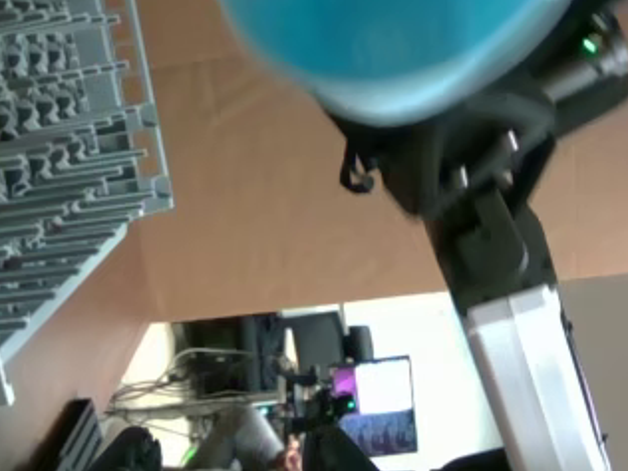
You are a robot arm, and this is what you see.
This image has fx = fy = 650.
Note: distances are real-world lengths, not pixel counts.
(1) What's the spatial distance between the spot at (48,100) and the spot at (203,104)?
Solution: Approx. 11.8 inches.
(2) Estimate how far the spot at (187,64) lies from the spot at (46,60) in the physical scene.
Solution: Approx. 10.7 inches.
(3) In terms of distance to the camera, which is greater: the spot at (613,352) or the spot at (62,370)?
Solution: The spot at (613,352).
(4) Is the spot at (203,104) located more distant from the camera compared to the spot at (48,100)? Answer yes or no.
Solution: Yes.
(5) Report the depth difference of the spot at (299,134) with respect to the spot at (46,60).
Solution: Approx. 10.8 inches.
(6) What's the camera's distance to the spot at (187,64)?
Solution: Approx. 36.1 inches.
